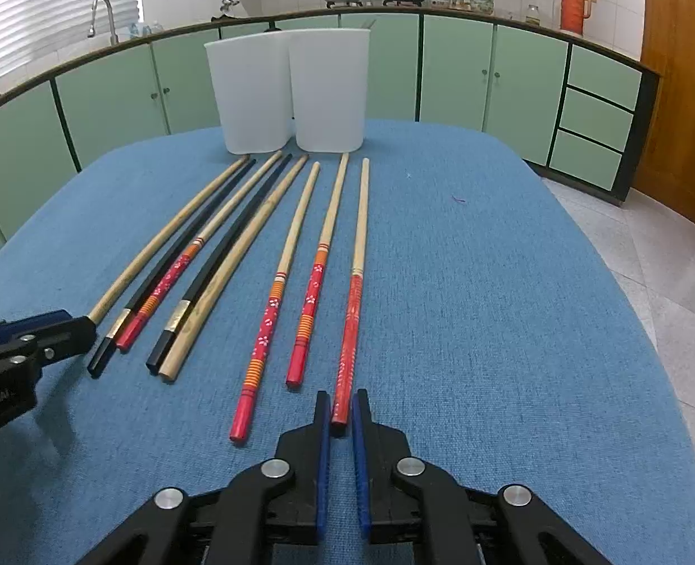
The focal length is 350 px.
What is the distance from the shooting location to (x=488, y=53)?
1281 mm

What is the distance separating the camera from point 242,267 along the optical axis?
184mm

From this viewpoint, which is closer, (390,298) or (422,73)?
(390,298)

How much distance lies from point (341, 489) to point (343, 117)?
29.0 centimetres

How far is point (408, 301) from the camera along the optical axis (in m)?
0.163

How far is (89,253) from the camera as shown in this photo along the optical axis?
8.19 inches

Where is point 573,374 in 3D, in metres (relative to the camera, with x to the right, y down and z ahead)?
(0.103, 0.039, 0.128)

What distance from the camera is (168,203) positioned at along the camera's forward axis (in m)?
0.252

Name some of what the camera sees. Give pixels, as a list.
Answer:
- orange flask (572,3)

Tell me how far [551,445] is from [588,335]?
0.070 metres

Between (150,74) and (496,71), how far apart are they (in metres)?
1.593

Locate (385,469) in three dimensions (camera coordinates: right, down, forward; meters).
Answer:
(0.009, 0.044, 0.073)

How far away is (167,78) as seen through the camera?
1246mm

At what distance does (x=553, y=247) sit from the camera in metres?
0.199

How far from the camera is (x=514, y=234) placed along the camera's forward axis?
8.21 inches

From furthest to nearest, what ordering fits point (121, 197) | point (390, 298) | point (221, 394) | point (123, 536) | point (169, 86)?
point (169, 86), point (121, 197), point (390, 298), point (221, 394), point (123, 536)

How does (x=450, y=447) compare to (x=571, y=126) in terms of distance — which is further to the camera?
(x=571, y=126)

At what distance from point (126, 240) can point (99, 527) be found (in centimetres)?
19.7
